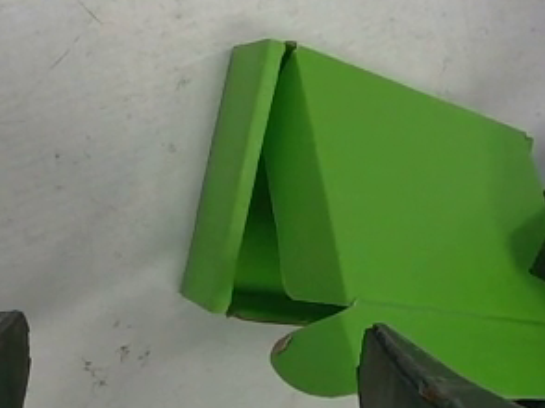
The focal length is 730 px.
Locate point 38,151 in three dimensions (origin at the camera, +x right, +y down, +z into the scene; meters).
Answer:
(-0.064, -0.014, 0.196)

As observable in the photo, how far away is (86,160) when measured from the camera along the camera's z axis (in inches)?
8.08

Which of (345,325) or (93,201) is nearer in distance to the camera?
(345,325)

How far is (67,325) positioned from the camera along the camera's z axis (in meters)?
0.207

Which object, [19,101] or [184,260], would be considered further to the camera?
[184,260]

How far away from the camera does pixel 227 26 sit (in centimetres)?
22.9

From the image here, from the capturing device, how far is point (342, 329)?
185 millimetres

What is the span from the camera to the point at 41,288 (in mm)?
201

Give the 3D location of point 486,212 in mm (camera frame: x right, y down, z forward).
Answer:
(70, 3, 247)

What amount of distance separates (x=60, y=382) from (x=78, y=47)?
9.6 centimetres

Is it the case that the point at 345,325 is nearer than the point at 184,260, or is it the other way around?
the point at 345,325

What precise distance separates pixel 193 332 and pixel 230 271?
3.4 cm

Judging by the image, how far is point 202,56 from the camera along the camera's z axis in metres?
0.225

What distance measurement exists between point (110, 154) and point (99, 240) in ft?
0.082

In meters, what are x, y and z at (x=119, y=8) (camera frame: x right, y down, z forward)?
(-0.043, -0.055, 0.206)

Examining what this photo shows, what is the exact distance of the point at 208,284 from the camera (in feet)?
0.708

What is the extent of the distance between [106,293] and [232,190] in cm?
4.9

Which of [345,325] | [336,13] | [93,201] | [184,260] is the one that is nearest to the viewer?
[345,325]

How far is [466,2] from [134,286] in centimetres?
17.3

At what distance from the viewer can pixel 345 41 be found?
0.259 metres

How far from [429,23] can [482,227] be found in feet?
0.283

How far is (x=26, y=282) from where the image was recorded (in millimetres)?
198

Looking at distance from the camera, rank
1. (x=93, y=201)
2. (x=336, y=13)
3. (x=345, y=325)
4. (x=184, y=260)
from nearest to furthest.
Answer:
(x=345, y=325) < (x=93, y=201) < (x=184, y=260) < (x=336, y=13)
